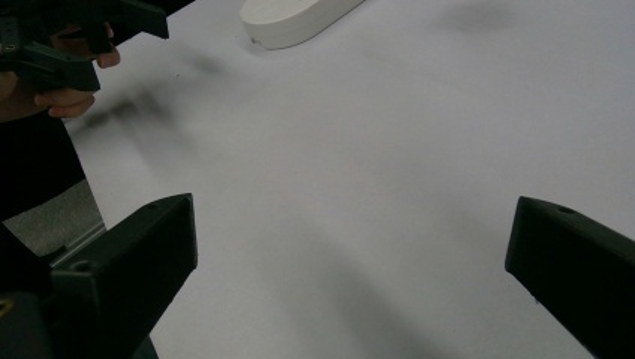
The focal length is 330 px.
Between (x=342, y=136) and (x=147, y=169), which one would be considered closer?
(x=342, y=136)

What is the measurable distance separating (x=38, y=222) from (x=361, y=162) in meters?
1.645

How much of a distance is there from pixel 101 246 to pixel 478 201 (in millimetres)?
172

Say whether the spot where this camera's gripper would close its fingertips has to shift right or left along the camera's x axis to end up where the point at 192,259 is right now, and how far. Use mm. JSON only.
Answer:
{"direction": "left", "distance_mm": 42}

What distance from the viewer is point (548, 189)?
169 millimetres

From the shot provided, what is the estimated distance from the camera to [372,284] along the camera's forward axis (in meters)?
0.166

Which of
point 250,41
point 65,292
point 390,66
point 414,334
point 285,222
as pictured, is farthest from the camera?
point 250,41

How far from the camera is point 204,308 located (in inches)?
7.33

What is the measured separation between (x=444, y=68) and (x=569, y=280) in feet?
0.697

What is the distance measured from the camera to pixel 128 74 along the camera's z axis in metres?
0.416

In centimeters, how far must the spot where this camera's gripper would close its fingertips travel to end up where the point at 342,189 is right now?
9.7

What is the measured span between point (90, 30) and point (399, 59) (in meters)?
0.274

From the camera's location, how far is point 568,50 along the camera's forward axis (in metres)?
0.223

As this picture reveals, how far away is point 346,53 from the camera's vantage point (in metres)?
0.301

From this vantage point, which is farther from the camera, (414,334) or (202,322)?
(202,322)

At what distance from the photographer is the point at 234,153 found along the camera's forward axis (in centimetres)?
26.1

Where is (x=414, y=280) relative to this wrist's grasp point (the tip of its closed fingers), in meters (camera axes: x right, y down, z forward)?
(0.040, 0.044, 0.049)

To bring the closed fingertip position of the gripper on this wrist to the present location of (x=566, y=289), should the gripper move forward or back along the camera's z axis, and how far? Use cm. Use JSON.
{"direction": "back", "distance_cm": 3.9}

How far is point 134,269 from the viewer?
0.216 feet

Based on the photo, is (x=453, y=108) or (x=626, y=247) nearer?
(x=626, y=247)

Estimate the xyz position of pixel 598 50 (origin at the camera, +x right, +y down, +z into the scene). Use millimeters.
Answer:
(187, -86, 216)

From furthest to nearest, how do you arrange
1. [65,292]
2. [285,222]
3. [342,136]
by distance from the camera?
1. [342,136]
2. [285,222]
3. [65,292]

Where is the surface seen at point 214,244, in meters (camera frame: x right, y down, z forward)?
(-0.066, 0.043, 0.212)

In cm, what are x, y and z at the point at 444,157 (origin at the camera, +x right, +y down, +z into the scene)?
(7.8, -1.3, 20.0)

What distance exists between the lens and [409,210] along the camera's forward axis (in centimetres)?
18.6

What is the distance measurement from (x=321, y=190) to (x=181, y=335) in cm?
11.6

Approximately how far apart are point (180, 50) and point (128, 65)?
8.1cm
